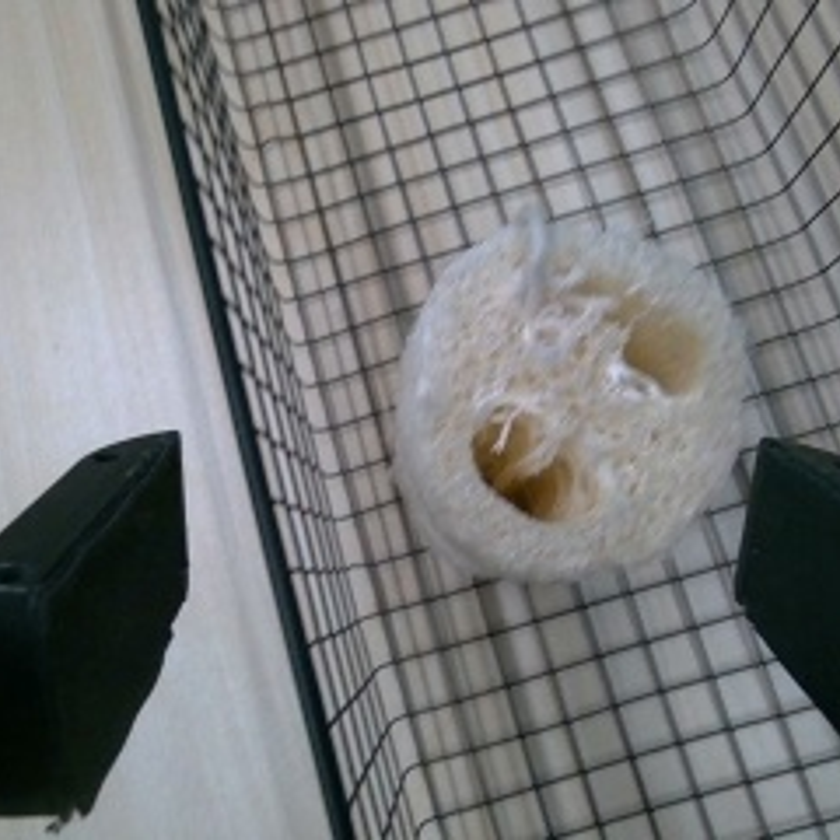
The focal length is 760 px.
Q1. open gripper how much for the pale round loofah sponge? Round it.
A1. 6 cm

